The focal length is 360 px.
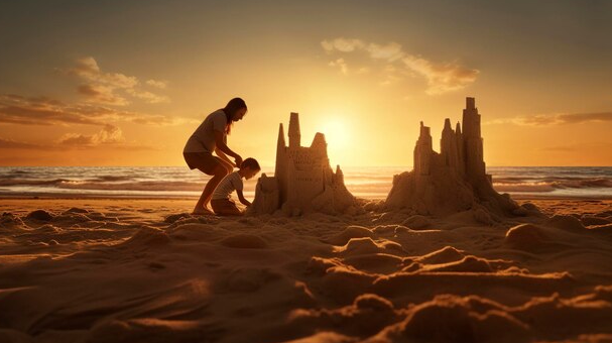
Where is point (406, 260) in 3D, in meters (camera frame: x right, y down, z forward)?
(0.73, 0.64, 2.59)

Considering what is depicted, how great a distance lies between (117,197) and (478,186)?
11.7 metres

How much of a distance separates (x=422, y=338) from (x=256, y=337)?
71 cm

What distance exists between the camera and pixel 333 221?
5.29 meters

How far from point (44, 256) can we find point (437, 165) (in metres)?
5.19

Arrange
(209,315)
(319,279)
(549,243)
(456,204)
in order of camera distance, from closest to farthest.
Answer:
(209,315) < (319,279) < (549,243) < (456,204)

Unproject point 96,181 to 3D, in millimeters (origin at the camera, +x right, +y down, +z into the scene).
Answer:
(-14706, 680, 25222)

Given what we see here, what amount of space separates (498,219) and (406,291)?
154 inches

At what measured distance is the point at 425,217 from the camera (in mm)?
5009

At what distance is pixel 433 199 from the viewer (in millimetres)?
5617

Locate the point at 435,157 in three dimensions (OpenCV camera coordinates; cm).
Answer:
(209, -22, 583)

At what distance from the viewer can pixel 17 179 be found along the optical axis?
1033 inches

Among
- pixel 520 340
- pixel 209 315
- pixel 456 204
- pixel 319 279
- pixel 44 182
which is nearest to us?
pixel 520 340

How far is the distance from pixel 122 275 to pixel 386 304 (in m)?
1.70

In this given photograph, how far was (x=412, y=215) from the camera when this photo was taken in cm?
537

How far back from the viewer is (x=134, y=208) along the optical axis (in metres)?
8.56

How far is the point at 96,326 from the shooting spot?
1.66 meters

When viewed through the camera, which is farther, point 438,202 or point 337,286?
point 438,202

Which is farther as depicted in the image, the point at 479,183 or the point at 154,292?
the point at 479,183

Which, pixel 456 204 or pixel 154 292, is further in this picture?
pixel 456 204

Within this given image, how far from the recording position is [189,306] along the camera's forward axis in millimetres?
1893

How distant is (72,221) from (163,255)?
142 inches

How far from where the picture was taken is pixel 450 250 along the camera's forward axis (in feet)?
8.61
